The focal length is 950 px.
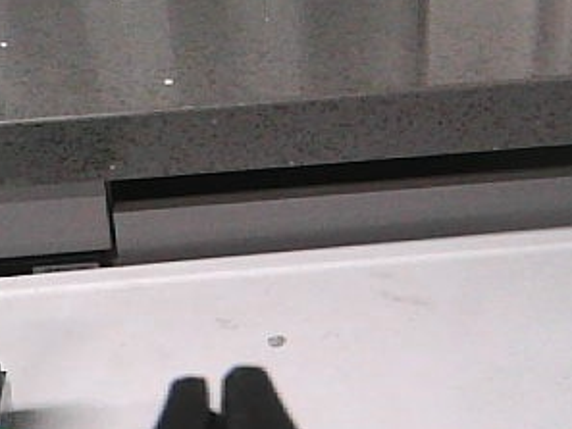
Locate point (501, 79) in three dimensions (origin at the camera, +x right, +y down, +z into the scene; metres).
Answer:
(0.118, -0.075, 0.534)

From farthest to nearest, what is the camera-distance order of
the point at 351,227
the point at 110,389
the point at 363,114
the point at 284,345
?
the point at 351,227, the point at 363,114, the point at 284,345, the point at 110,389

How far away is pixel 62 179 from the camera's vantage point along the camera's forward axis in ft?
1.704

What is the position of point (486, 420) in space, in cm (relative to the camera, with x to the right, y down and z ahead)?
(8.7, 9.0, 42.7)

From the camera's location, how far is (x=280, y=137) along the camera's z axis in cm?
52.5

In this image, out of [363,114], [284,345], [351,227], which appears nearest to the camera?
[284,345]

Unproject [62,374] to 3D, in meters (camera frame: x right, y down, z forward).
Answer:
(-0.110, 0.079, 0.463)

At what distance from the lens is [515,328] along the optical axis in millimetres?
492

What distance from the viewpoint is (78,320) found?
1.662 ft

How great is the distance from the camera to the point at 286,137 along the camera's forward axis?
526 mm

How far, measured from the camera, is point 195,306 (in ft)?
1.693

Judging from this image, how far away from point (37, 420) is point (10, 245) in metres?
0.148

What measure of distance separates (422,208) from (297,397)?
0.175 meters

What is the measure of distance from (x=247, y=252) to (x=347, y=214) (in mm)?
64

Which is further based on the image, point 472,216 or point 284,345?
point 472,216

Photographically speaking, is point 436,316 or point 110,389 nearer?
point 110,389

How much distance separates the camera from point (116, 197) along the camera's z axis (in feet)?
1.800

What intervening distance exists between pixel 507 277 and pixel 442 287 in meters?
0.038

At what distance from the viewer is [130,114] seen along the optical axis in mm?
509

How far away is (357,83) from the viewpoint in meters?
0.541

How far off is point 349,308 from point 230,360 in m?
0.076

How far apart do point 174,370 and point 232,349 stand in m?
0.033
